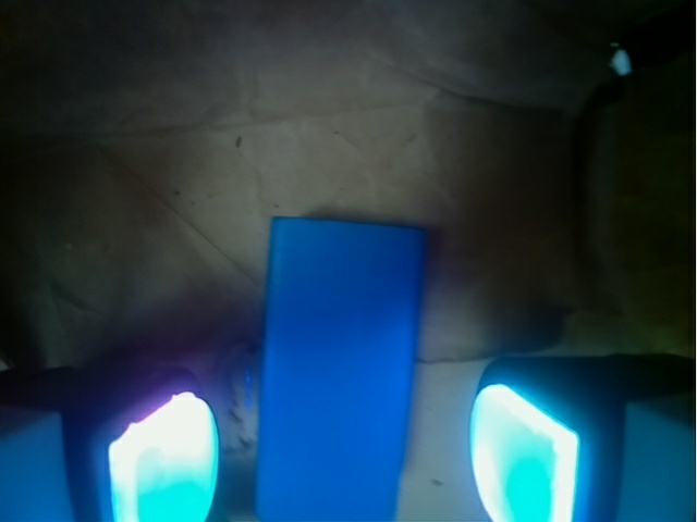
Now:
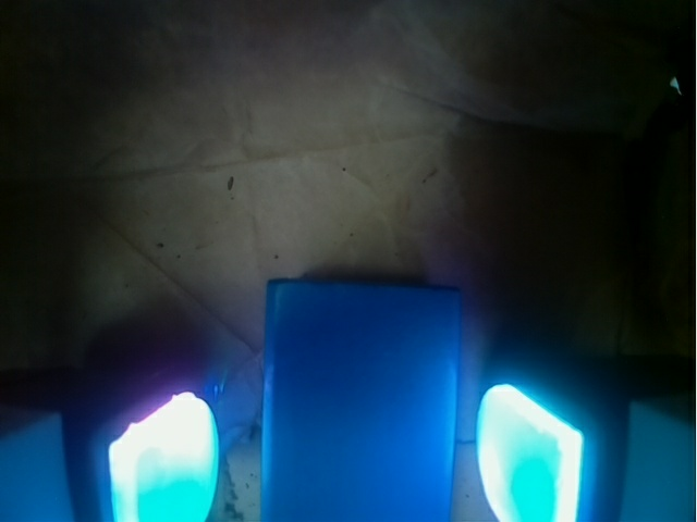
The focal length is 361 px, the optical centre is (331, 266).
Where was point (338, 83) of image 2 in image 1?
[333, 57]
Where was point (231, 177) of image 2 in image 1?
[239, 136]
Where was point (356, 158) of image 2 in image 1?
[347, 123]
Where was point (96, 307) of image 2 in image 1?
[121, 244]
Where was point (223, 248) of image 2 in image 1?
[232, 197]
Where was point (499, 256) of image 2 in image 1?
[463, 210]
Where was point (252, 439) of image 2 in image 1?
[253, 354]
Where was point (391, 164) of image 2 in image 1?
[377, 130]
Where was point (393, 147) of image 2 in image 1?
[379, 115]
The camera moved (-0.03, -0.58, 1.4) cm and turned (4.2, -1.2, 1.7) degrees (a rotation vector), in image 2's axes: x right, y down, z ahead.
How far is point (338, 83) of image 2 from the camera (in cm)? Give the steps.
Match in image 1: (333, 57)
Lens distortion: small
With the camera's turn undone = (333, 57) rotated by (-4.2, 1.2, -1.7) degrees = (335, 91)
Shift in y = 91 − 83 = 8 px, too small to triangulate
Depth by eye ≈ 6.8 cm
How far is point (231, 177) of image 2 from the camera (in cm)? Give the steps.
Match in image 1: (239, 136)
Lens distortion: small
With the camera's turn undone = (239, 136) rotated by (-4.2, 1.2, -1.7) degrees = (246, 168)
Shift in x = 246 − 231 = 15 px
Pixels from centre = 246 − 331 = -85 px
Depth = (focal length × move right − pixels from centre × move ahead) ÷ shift = (361 × (-0.03) − (-85) × 1.4) ÷ 15 = (-10.83 − (-119)) ÷ 15 = 108.17 ÷ 15 = 7.2 cm
